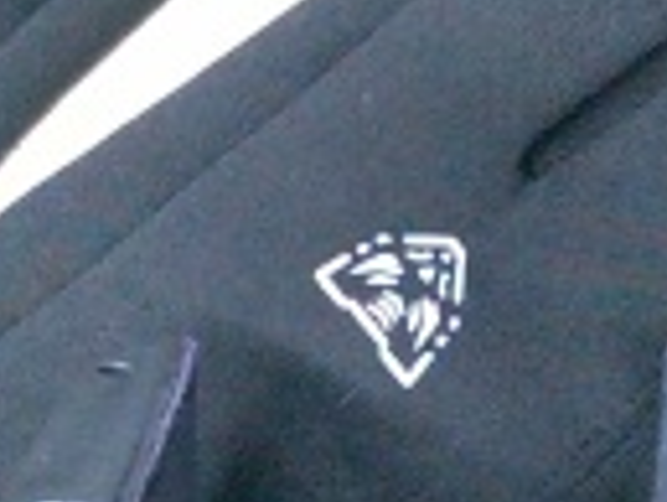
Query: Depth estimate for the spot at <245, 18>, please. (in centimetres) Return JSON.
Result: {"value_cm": 13.6}
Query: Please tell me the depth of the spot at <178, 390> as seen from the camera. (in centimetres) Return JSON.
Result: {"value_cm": 8.8}
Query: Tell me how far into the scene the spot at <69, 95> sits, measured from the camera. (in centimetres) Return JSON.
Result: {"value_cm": 13.4}
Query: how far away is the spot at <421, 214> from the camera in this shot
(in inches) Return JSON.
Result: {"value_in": 3.9}
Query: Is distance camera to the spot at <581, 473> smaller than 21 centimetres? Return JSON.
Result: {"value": true}
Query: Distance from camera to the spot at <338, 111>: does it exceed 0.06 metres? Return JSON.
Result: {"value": true}
